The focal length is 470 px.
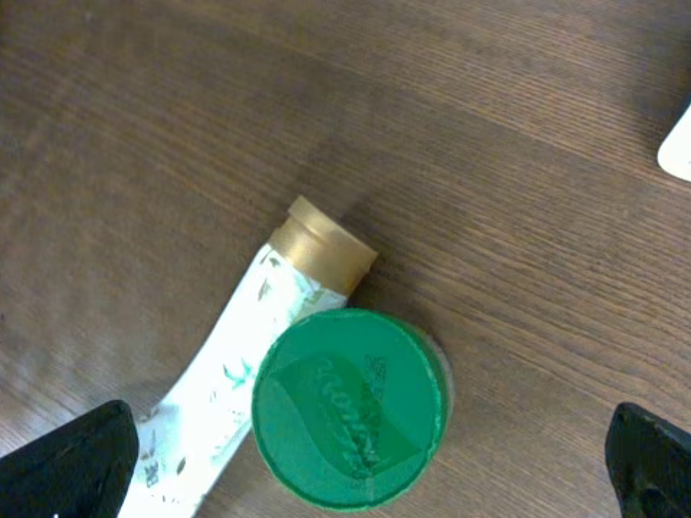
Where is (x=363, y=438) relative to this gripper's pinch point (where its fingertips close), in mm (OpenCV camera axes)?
(2, 23, 56)

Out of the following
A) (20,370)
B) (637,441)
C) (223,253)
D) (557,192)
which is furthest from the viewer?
(20,370)

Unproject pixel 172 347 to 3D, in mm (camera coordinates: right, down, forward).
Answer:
(-98, 50, 269)

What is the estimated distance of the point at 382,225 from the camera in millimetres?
249

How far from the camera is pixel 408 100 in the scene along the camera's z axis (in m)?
0.258

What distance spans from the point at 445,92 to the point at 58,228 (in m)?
0.255

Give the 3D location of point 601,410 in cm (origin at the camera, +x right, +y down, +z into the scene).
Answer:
(11.6, 6.9, 20.6)

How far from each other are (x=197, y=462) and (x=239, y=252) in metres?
0.112

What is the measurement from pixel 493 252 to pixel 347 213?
7.9 centimetres

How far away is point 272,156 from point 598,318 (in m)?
0.193

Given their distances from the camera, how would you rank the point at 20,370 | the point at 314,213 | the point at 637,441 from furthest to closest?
the point at 20,370 → the point at 314,213 → the point at 637,441

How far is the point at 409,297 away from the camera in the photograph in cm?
23.8

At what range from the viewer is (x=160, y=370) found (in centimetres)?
26.9

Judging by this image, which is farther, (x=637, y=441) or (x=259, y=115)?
(x=259, y=115)

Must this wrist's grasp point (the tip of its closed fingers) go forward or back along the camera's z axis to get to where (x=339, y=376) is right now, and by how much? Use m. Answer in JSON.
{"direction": "forward", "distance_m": 0.062}

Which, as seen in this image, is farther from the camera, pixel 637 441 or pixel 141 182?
pixel 141 182

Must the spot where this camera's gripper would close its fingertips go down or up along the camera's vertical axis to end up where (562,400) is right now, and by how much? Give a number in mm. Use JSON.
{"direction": "down", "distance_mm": 31}

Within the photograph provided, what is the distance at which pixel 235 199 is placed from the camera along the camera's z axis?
0.905 feet

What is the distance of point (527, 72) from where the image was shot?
24.3 centimetres

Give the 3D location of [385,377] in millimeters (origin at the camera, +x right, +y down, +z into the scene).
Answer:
(13, 39, 153)

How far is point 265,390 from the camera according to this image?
163mm

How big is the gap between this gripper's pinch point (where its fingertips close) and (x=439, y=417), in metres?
0.060

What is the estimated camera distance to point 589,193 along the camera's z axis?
0.224 metres

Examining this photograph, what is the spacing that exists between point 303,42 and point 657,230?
22.0 centimetres

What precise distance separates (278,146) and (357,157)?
0.049 metres

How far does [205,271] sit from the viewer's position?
0.273 m

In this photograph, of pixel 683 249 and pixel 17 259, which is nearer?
pixel 683 249
